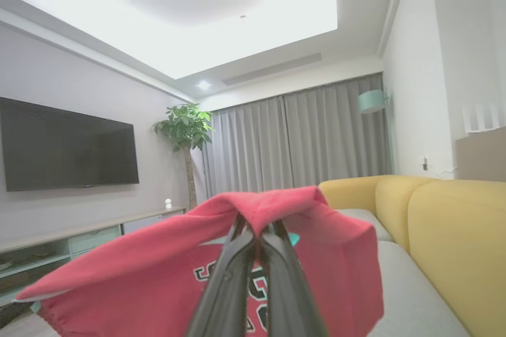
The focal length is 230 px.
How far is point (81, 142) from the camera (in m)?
2.17
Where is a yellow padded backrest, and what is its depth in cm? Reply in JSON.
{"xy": [481, 223], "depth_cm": 56.7}
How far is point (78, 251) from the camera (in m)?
1.82
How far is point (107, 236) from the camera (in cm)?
203.8
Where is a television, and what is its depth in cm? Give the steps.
Pixel: (67, 149)
Endpoints: (2, 144), (134, 136)
Span in pixels = √((134 - 2)² + (144 - 136)²) = 132 px
True span ≈ 118.8 cm
Distance = focal length × true span / span in pixels = 230 × 118.8 / 132 = 207.0 cm
